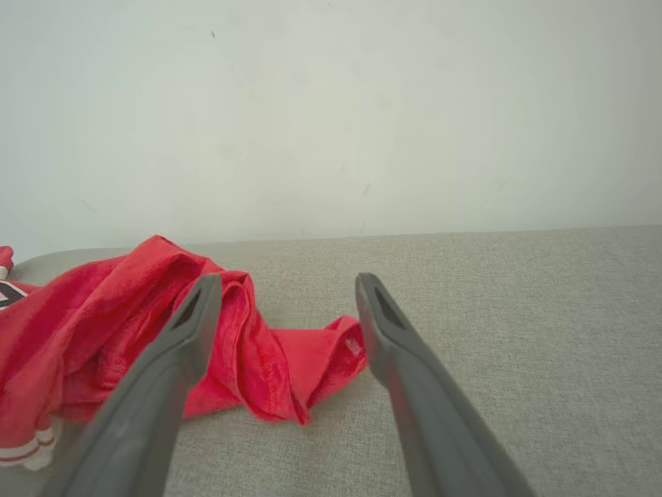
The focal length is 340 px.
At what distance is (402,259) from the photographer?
332 mm

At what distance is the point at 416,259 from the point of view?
329 mm

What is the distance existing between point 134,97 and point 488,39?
1.657 feet

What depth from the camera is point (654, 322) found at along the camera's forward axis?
23.1 centimetres

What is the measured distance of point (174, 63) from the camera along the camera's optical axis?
18.49 inches

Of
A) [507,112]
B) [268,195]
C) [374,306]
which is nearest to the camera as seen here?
[374,306]

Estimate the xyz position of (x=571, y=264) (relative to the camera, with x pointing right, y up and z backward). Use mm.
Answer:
(199, -13, -297)

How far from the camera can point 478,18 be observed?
1.271 feet

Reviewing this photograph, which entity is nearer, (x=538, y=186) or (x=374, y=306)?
(x=374, y=306)

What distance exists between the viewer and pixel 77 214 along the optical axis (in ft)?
2.148

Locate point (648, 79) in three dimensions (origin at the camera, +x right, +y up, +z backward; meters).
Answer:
(0.352, 0.187, -0.389)

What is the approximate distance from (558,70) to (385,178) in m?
0.231

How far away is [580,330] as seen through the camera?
0.761 feet

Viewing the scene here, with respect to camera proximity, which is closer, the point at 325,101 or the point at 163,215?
the point at 325,101

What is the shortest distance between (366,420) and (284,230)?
0.419 metres

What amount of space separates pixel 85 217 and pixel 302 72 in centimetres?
54.3

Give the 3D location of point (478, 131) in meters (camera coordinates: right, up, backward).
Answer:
(0.188, 0.150, -0.450)

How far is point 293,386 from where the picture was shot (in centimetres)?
19.1

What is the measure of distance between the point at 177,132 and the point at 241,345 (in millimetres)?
453

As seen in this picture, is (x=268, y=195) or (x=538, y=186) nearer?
(x=538, y=186)

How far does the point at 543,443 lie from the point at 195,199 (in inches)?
22.26

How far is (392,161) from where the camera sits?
1.604ft

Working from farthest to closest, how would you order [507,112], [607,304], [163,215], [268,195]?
1. [163,215]
2. [268,195]
3. [507,112]
4. [607,304]
